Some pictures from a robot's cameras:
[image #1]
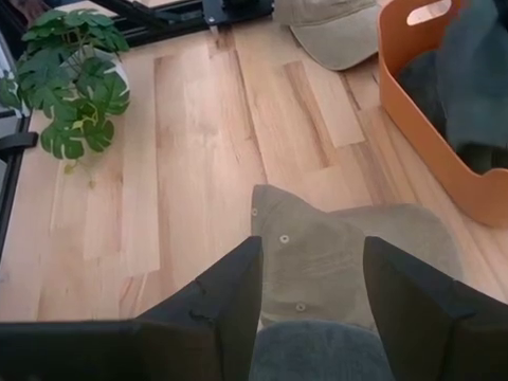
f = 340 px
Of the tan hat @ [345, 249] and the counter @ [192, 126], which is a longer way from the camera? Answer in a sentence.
Checking the tan hat @ [345, 249] against the counter @ [192, 126], the farther from the camera turns out to be the counter.

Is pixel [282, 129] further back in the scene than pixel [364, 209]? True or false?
True.

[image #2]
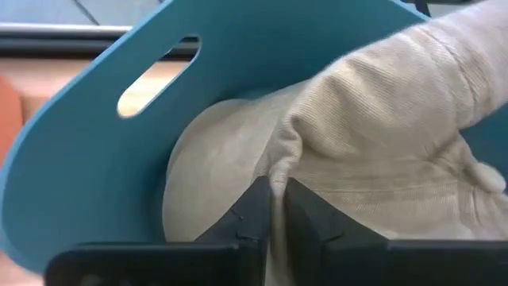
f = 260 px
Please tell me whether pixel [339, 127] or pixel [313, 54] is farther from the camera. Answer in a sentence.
Checking pixel [339, 127] against pixel [313, 54], the farther from the camera turns out to be pixel [313, 54].

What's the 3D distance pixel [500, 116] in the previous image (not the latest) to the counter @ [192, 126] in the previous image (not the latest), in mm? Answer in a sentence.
The counter @ [192, 126] in the previous image (not the latest) lies at a distance from pixel [500, 116] in the previous image (not the latest) of about 371mm.

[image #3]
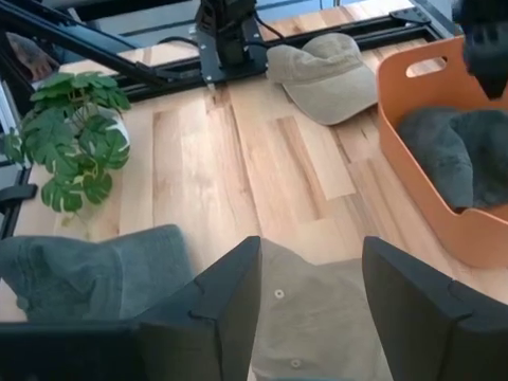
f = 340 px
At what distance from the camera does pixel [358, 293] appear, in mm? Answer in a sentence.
From where the picture was taken, pixel [358, 293] is about 312mm away.

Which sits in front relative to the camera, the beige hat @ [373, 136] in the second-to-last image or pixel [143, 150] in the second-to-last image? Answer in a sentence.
Comparing the beige hat @ [373, 136] in the second-to-last image and pixel [143, 150] in the second-to-last image, the smaller distance from the camera belongs to the beige hat @ [373, 136] in the second-to-last image.

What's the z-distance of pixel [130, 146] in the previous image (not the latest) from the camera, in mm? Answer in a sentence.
The range from the camera to pixel [130, 146] in the previous image (not the latest) is 152mm.

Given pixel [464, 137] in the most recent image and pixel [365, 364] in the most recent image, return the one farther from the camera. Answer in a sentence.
Looking at pixel [464, 137] in the most recent image and pixel [365, 364] in the most recent image, the one further back is pixel [464, 137] in the most recent image.

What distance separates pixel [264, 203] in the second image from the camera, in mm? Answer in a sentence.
Relative to the camera, pixel [264, 203] in the second image sits at a depth of 79mm.

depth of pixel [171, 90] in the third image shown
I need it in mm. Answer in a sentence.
Pixel [171, 90] in the third image shown sits 637mm from the camera.

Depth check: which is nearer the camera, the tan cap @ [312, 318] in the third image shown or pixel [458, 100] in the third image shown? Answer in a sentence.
Out of the tan cap @ [312, 318] in the third image shown and pixel [458, 100] in the third image shown, closest to the camera is the tan cap @ [312, 318] in the third image shown.

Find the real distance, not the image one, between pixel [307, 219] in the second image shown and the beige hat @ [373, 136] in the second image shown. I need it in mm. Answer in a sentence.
Taking depth into account, pixel [307, 219] in the second image shown and the beige hat @ [373, 136] in the second image shown are 64mm apart.

